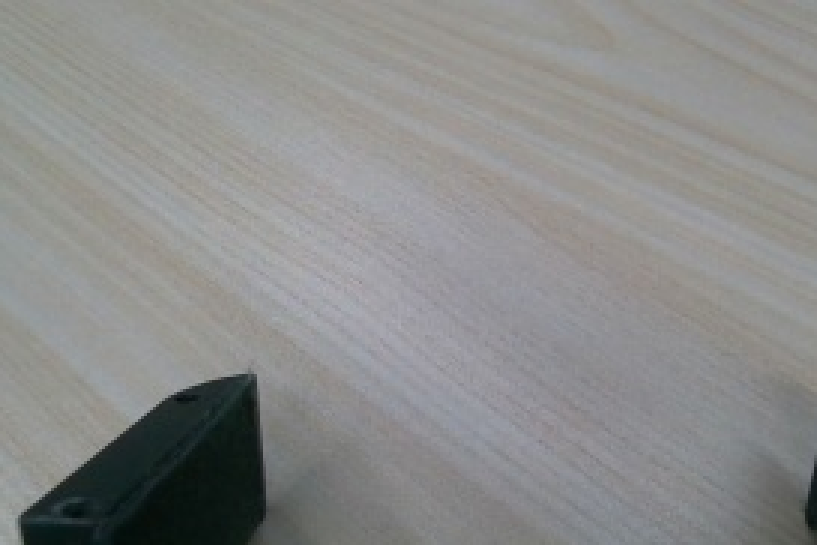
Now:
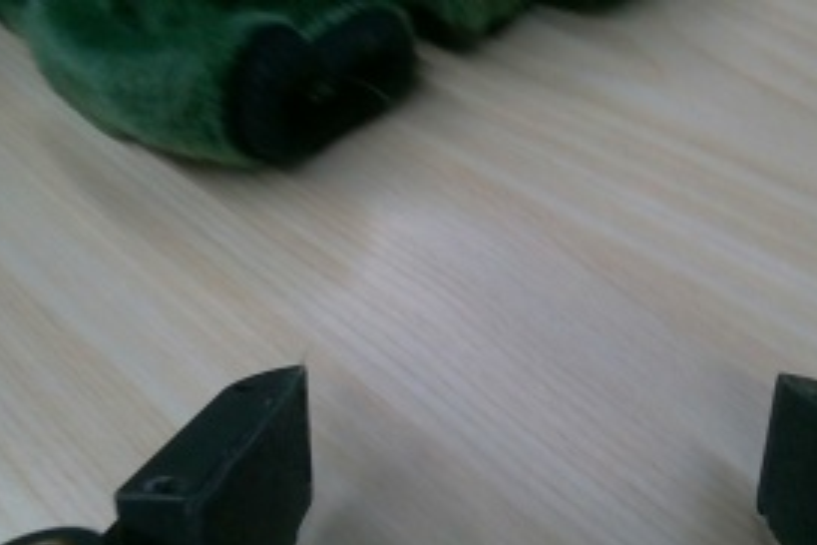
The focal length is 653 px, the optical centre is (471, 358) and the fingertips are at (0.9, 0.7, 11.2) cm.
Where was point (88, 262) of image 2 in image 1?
[10, 229]
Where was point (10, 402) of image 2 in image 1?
out of view
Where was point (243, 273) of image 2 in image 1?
[177, 240]
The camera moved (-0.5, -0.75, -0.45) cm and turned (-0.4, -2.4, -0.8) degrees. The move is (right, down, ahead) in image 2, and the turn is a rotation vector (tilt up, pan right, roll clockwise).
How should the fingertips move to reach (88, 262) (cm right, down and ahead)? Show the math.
Same point in image 1: (10, 229)
Lens distortion: small
With the camera's turn undone = (10, 229) rotated by (0.4, 2.4, 0.8) degrees = (51, 222)
Parallax in y = 222 - 262 = -40 px
Pixels from centre = 222 - 358 = -136 px
Depth = (focal length · move down - pixels from centre · move ahead) / parallax = (653 · (-0.75) - (-136) · (-0.45)) / (-40) = (-489.75 - 61.2) / (-40) = -550.95 / (-40) = 13.8 cm
Right of the camera = (x - centre x) · depth / focal length = (88 - 471) · 13.8 / 653 = -8.1 cm
Down from the camera = (y - centre y) · depth / focal length = (262 - 358) · 13.8 / 653 = -2.0 cm
Offset = (right, down, depth) - fingertips = (-8.1, -2.0, 13.8) - (0.9, 0.7, 11.2) = (-9.0, -2.7, 2.6) cm
Is that point where the fingertips would close? no
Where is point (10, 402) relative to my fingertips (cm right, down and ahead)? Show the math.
Same point in image 1: out of view, so can't triangulate
Depth ≈ 12.1 cm
Right of the camera = (x - centre x) · depth / focal length = (10 - 471) · 12.1 / 653 = -8.5 cm
Down from the camera = (y - centre y) · depth / focal length = (402 - 358) · 12.1 / 653 = 0.8 cm
Offset = (right, down, depth) - fingertips = (-8.5, 0.8, 12.1) - (0.9, 0.7, 11.2) = (-9.4, 0.1, 0.9) cm
Is that point where the fingertips would close? no
